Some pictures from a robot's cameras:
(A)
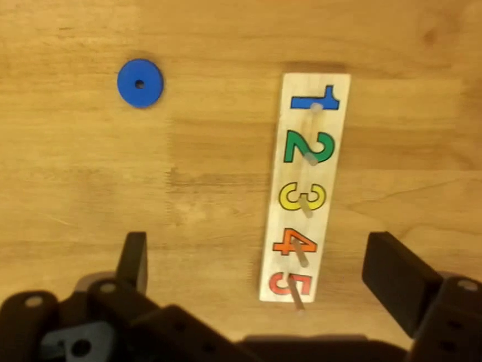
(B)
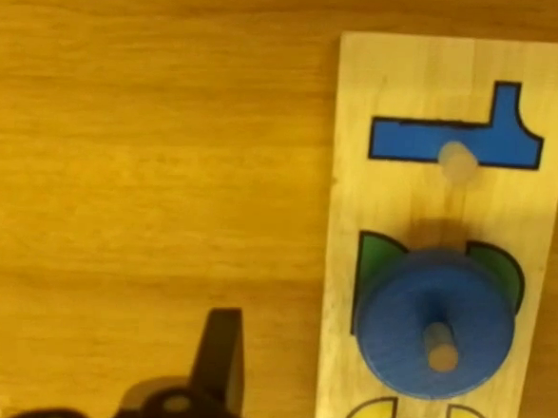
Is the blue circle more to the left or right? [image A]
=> left
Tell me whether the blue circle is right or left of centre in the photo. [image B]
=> right
